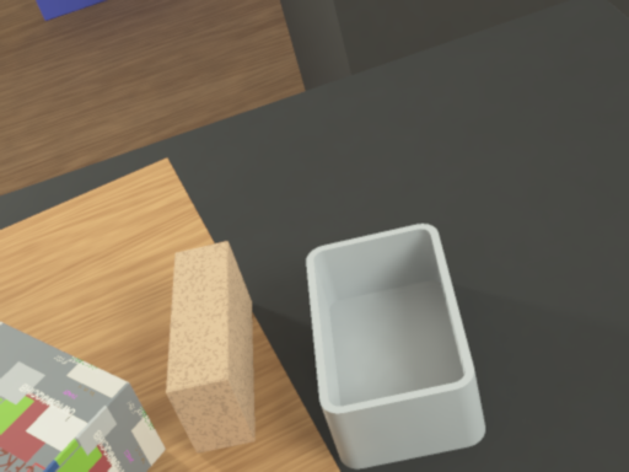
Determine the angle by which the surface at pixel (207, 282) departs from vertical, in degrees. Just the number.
90
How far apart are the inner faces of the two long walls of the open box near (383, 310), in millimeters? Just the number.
59
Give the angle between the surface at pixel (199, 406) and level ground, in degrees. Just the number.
90
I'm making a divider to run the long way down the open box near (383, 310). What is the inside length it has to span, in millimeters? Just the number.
100
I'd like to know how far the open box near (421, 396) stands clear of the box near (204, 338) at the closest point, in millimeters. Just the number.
38
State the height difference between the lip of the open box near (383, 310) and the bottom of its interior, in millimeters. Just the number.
36
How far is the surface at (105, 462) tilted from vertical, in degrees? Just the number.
0
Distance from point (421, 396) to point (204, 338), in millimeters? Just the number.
106
